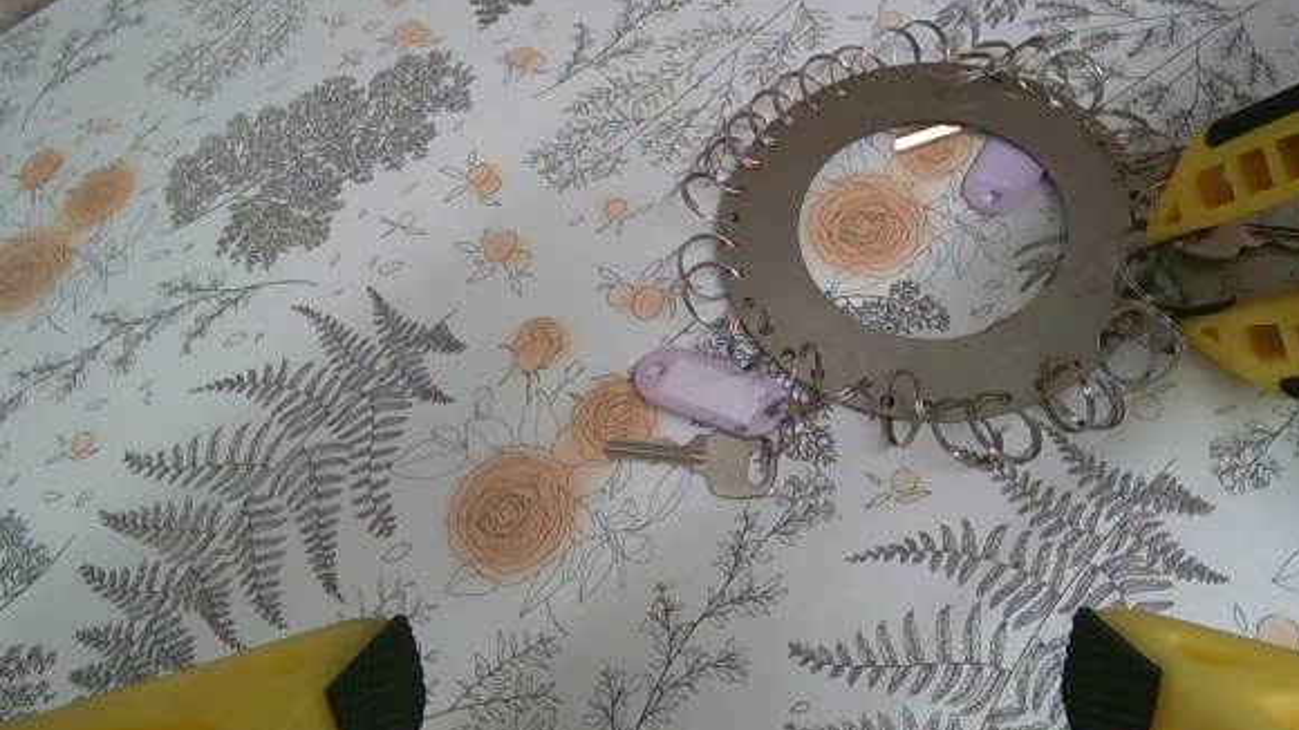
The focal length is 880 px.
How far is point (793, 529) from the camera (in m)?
0.248
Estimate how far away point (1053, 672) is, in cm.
22.0
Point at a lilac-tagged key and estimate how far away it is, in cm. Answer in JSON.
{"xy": [688, 384], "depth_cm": 27.1}
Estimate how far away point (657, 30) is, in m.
0.355
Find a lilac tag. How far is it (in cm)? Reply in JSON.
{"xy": [1002, 178], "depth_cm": 29.5}
